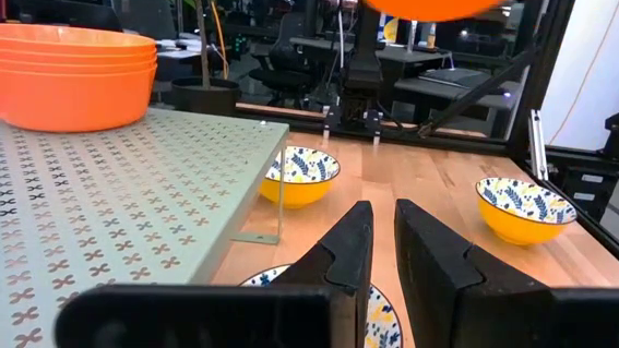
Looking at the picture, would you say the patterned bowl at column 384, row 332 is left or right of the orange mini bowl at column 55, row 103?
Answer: Right.
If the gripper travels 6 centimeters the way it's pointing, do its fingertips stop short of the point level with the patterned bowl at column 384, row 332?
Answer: Yes.
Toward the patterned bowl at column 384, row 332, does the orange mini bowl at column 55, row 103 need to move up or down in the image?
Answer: Down.
